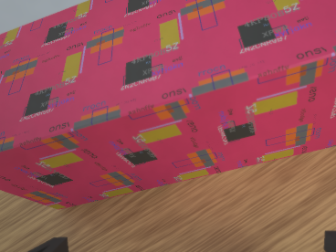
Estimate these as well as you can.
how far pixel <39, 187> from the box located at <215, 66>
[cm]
13.0 cm
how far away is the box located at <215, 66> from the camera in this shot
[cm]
10.7 cm
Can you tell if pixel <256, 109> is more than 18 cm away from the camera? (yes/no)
No
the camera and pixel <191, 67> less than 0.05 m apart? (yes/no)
No
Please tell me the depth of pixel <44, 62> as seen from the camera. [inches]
6.2 in
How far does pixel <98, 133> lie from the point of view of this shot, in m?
0.122 m
